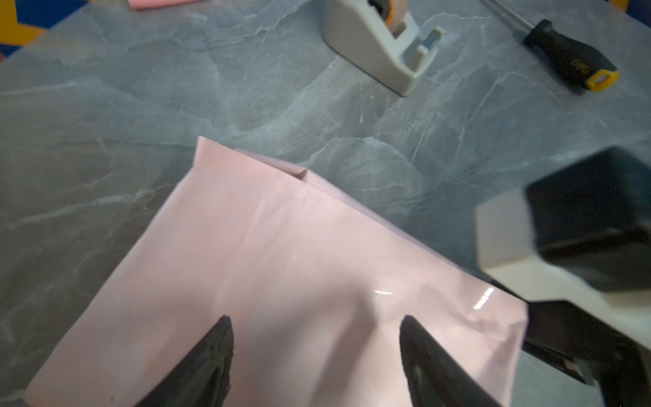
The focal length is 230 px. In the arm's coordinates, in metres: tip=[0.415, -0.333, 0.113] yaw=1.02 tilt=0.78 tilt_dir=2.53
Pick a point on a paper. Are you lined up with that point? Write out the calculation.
Paper: at (258, 246)
Going straight down, the gripper lands at: (307, 305)
Gap right in the image ≈ -0.028 m
Gap up in the image ≈ 0.034 m
Image right, in the arm's axes = (cos(yaw), sin(yaw)) = (cos(1.02), sin(1.02)) = (0.523, 0.852)
Image up, in the arm's axes = (-sin(yaw), cos(yaw)) = (-0.852, 0.523)
Move = gap right × image right + gap up × image up = -0.028 × (0.523, 0.852) + 0.034 × (-0.852, 0.523) = (-0.044, -0.006) m
Goal = tip + move = (0.415, -0.333) + (-0.044, -0.006) = (0.371, -0.339) m
Distance to move = √((-0.044)² + (-0.006)²) = 0.044 m
Lined up (within 0.02 m)? 0.044 ≥ 0.02, so no
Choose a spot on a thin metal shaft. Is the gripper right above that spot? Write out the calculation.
Thin metal shaft: at (520, 20)
Going straight down, the gripper lands at: (307, 305)
Gap right in the image ≈ 0.266 m
Gap up in the image ≈ 0.303 m
Image right, in the arm's axes = (cos(yaw), sin(yaw)) = (cos(1.02), sin(1.02)) = (0.523, 0.852)
Image up, in the arm's axes = (-sin(yaw), cos(yaw)) = (-0.852, 0.523)
Move = gap right × image right + gap up × image up = 0.266 × (0.523, 0.852) + 0.303 × (-0.852, 0.523) = (-0.119, 0.385) m
Goal = tip + move = (0.415, -0.333) + (-0.119, 0.385) = (0.296, 0.052) m
Distance to move = √((-0.119)² + 0.385²) = 0.403 m
Lined up (within 0.02 m)? 0.403 ≥ 0.02, so no
